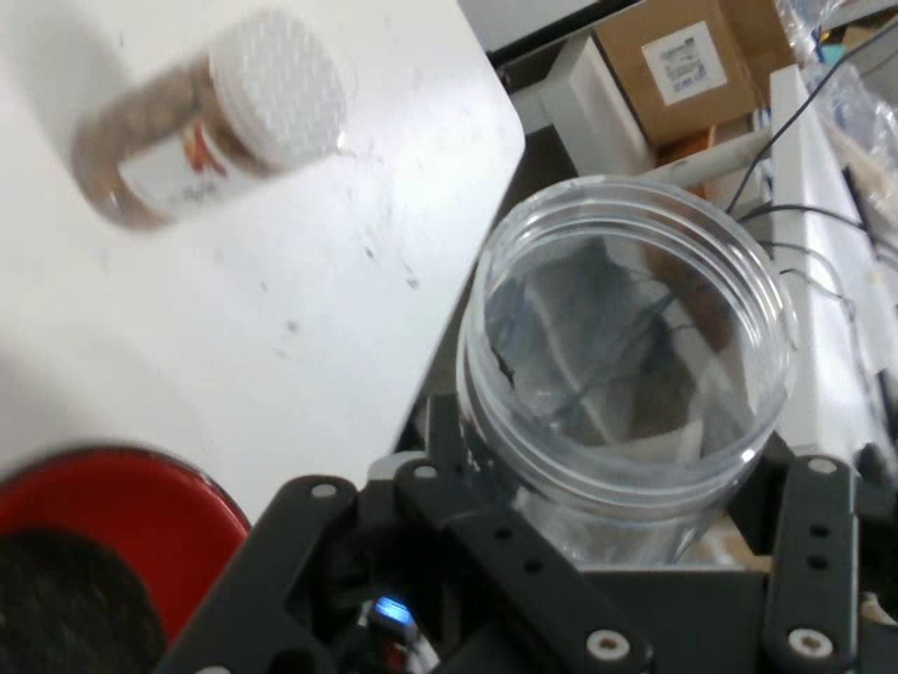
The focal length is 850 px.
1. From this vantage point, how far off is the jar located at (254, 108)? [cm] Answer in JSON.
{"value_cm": 34.0}
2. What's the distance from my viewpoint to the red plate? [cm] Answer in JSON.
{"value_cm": 34.9}
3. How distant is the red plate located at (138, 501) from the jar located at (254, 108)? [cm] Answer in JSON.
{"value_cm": 16.6}
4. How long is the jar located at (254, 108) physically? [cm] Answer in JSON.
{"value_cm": 13.2}
